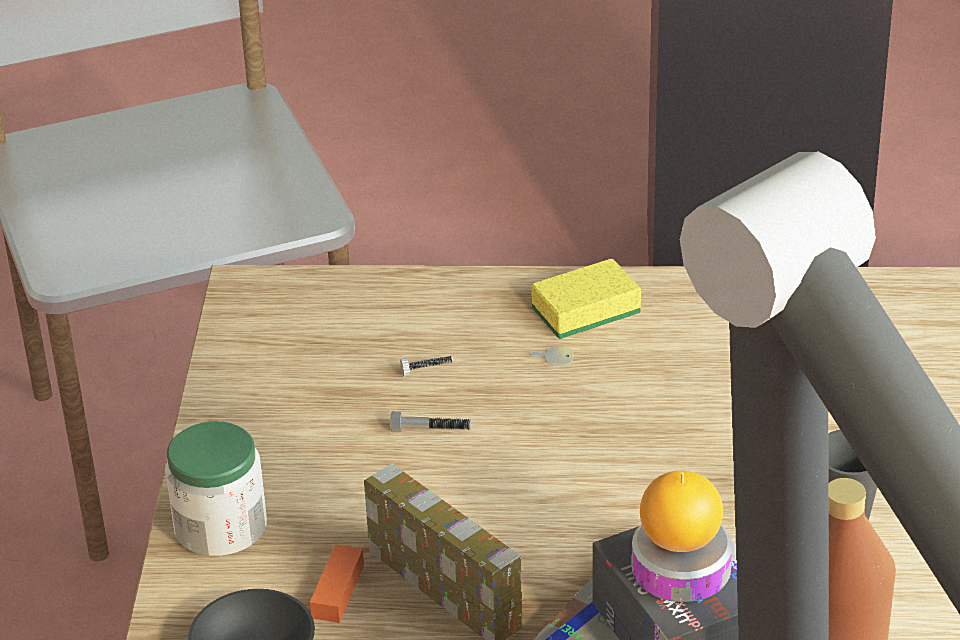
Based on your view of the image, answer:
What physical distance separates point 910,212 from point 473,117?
79.8 cm

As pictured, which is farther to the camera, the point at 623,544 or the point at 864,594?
the point at 623,544

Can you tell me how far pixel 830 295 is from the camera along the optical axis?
55.54 inches

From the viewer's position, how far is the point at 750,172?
3.287m

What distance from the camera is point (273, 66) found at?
423.7 cm

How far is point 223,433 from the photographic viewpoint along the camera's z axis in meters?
2.142

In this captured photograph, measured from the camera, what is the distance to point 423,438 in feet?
7.494

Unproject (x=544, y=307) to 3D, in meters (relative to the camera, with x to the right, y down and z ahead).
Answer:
(0.068, -0.013, 2.415)

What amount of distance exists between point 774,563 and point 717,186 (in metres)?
1.787

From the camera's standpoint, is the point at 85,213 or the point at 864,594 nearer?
the point at 864,594

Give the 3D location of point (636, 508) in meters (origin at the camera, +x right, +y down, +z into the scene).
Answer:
(0.150, 0.181, 2.193)

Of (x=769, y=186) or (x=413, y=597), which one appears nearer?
(x=769, y=186)

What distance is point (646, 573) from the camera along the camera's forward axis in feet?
6.331

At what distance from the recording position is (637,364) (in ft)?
7.770

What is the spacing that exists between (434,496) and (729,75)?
1.280 meters

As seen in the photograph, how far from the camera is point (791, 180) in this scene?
143.1 centimetres

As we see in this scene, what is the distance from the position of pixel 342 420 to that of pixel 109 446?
3.790 ft

